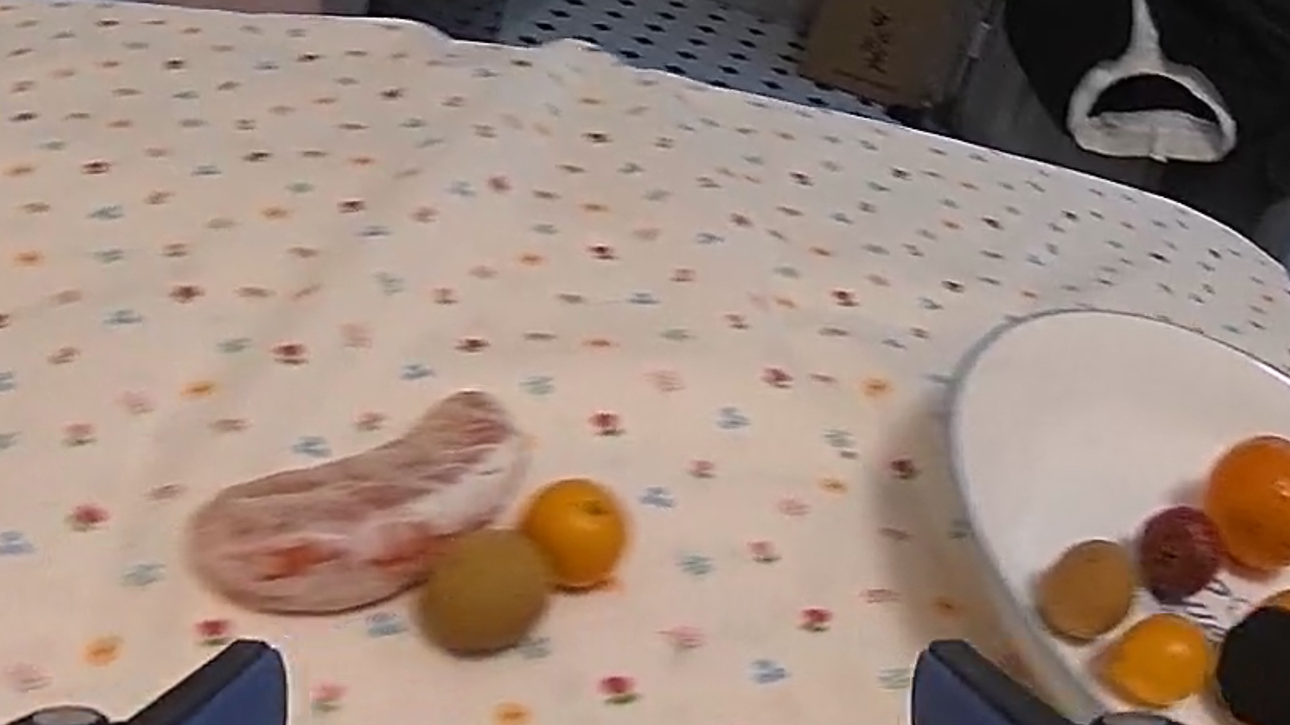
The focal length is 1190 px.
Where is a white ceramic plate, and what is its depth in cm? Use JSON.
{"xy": [1000, 428], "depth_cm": 31.8}
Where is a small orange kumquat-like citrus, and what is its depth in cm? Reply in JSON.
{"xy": [577, 532], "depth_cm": 26.5}
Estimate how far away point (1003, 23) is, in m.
1.150
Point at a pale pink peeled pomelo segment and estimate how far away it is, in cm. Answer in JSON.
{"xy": [361, 518], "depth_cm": 24.9}
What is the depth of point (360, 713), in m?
0.234
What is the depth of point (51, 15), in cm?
44.4
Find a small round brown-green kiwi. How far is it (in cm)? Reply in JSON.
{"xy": [486, 593], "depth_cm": 24.5}
